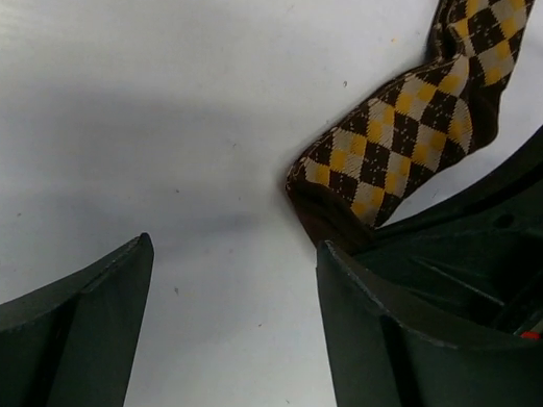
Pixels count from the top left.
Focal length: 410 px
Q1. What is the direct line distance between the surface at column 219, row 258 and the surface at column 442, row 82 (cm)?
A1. 17.4 cm

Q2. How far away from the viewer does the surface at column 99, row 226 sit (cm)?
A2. 17.2 cm

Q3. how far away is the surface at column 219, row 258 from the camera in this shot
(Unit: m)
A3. 0.212 m

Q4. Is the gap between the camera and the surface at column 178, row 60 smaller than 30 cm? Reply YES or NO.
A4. YES

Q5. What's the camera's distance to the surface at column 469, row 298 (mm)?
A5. 213 mm

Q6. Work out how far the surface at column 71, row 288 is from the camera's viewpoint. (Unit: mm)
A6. 92 mm

